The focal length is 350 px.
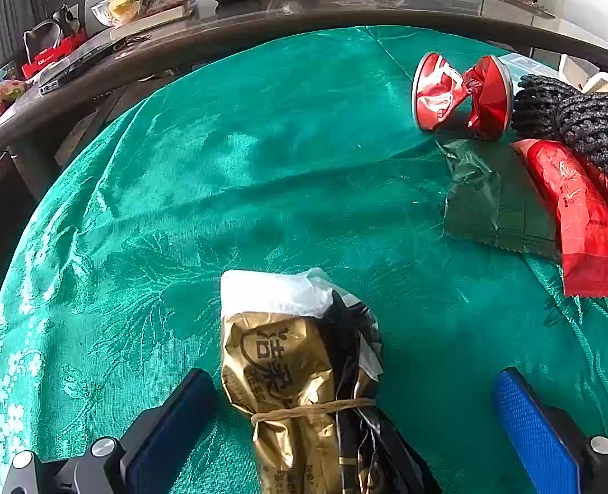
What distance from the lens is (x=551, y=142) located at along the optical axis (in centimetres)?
15.3

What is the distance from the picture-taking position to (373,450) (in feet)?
0.239

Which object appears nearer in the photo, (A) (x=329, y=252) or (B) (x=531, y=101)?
(A) (x=329, y=252)

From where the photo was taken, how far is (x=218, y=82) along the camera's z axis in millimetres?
304

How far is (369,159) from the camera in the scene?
0.189 meters

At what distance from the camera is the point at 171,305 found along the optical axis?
0.138 metres

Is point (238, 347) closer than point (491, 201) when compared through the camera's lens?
Yes

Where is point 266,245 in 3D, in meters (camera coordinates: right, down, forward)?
(-0.017, -0.001, 0.154)

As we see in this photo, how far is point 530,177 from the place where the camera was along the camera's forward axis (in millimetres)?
148

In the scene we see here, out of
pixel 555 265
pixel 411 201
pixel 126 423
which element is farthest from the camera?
pixel 411 201

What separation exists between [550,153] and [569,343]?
0.344 ft

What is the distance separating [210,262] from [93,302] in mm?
65

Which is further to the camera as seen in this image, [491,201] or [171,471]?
[491,201]

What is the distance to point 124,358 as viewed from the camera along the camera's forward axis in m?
0.124

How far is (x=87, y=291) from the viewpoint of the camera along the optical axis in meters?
0.149

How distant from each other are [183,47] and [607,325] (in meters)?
0.499

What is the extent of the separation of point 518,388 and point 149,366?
0.132 meters

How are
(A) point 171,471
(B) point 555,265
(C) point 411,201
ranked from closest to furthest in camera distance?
(A) point 171,471 → (B) point 555,265 → (C) point 411,201

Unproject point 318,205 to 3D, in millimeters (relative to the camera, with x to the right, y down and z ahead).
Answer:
(7, -20, 167)

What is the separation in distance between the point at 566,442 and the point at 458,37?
499 millimetres

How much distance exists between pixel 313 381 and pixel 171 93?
1.046 ft

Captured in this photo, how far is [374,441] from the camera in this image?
74 mm

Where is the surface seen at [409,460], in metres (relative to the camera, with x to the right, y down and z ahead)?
(0.025, 0.053, 0.070)
